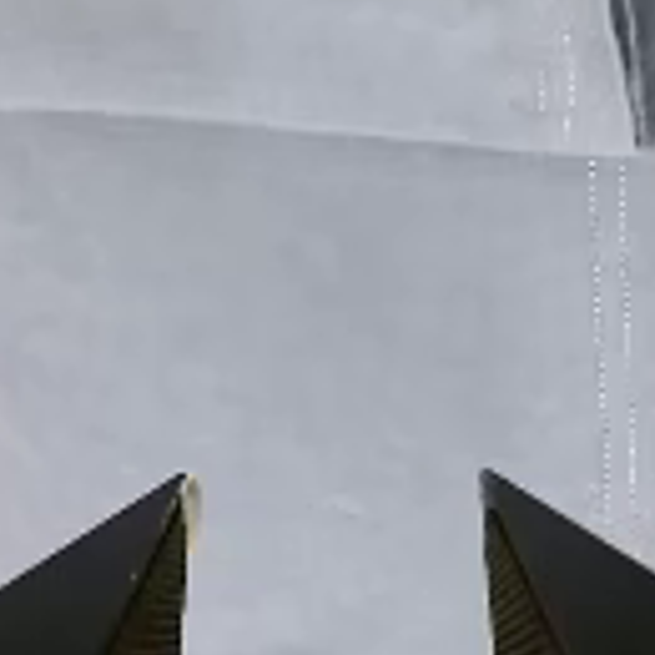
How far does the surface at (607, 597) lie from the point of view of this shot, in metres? 0.12 metres, roughly.
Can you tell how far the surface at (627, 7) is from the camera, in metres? I'd say 0.26 metres.
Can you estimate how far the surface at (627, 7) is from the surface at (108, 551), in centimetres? Around 18 centimetres, point to point.
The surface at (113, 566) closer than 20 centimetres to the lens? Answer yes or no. yes
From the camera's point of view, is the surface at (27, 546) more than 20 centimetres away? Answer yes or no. yes
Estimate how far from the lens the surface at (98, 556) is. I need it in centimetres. Around 14 centimetres.
